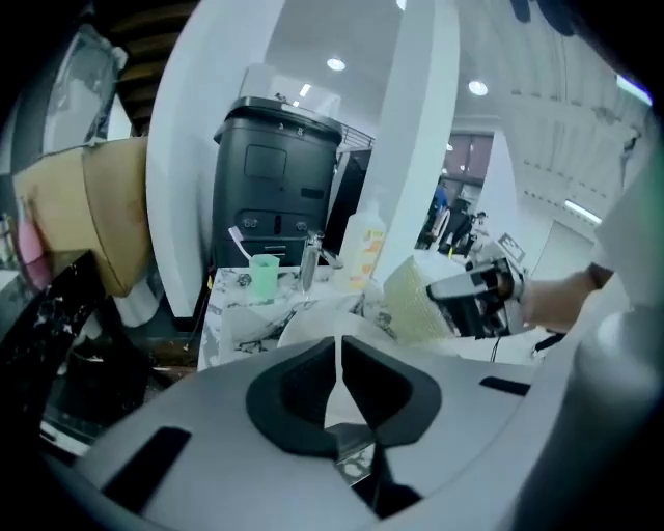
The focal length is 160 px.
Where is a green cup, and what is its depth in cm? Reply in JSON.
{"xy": [264, 266], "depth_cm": 35.3}
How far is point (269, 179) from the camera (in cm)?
56.8
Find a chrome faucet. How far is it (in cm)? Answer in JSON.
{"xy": [314, 249], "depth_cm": 37.0}
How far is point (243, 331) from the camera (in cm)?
35.0
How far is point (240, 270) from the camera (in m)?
0.38
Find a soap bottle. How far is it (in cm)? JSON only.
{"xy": [365, 229], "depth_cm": 38.9}
